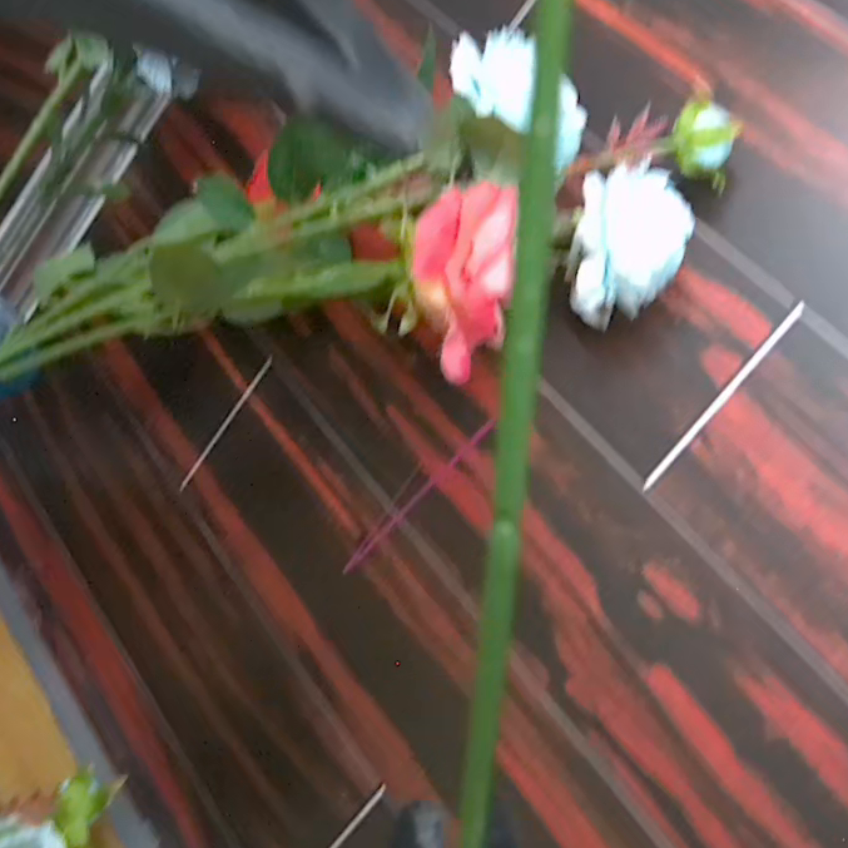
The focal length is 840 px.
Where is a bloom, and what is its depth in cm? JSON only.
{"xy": [634, 231], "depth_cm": 38.3}
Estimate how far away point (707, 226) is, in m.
0.434
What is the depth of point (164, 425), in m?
0.594
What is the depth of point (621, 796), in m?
0.422
